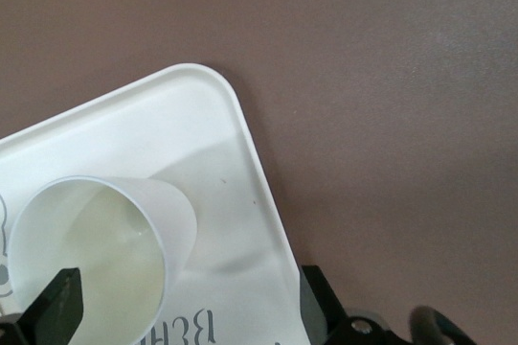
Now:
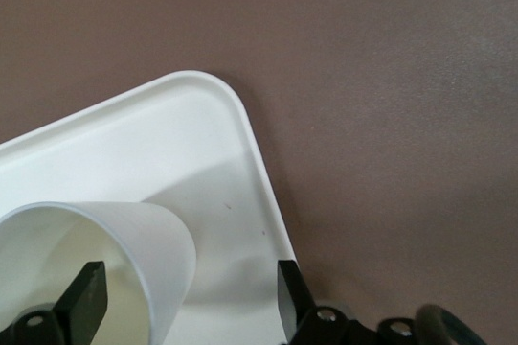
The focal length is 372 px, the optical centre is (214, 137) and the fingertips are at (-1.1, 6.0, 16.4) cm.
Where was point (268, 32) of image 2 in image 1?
[256, 28]
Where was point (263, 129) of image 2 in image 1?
[253, 113]
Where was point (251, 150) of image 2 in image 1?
[243, 133]
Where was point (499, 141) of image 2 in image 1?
[450, 120]
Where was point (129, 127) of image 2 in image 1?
[135, 114]
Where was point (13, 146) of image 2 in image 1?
[30, 132]
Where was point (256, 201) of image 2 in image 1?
[248, 177]
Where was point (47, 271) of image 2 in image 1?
[71, 240]
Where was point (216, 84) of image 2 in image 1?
[211, 75]
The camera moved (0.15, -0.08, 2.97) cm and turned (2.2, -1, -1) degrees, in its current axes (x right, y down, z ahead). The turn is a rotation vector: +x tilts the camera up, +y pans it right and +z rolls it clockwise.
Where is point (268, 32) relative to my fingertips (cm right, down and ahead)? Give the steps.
In image 1: (256, 28)
Lens distortion: small
With the camera's turn undone = (256, 28) rotated by (-2.2, 1, 1) degrees = (264, 44)
Disparity in y = 44 - 32 = 12 px
Pixels from centre = 44 - 137 = -93 px
Depth = (focal length · move down - pixels from centre · move ahead) / disparity = (372 · (-0.08) - (-93) · 2.97) / 12 = (-29.76 - (-276.21)) / 12 = 246.45 / 12 = 20.5 cm
Right of the camera = (x - centre x) · depth / focal length = (268 - 214) · 20.5 / 372 = 3.0 cm
Down from the camera = (y - centre y) · depth / focal length = (32 - 137) · 20.5 / 372 = -5.8 cm
Offset = (right, down, depth) - fingertips = (3.0, -5.8, 20.5) - (-1.1, 6.0, 16.4) = (4.1, -11.8, 4.1) cm
Would the fingertips close on that exact spot? no
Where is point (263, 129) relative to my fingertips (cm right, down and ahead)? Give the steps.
In image 1: (253, 113)
Lens distortion: small
With the camera's turn undone = (253, 113) rotated by (-2.2, 1, 1) degrees = (260, 128)
Disparity in x = 260 - 263 = -3 px, too small to triangulate
Depth ≈ 19.6 cm
Right of the camera = (x - centre x) · depth / focal length = (263 - 214) · 19.6 / 372 = 2.6 cm
Down from the camera = (y - centre y) · depth / focal length = (129 - 137) · 19.6 / 372 = -0.4 cm
Offset = (right, down, depth) - fingertips = (2.6, -0.4, 19.6) - (-1.1, 6.0, 16.4) = (3.7, -6.4, 3.2) cm
Would the fingertips close on that exact spot? no
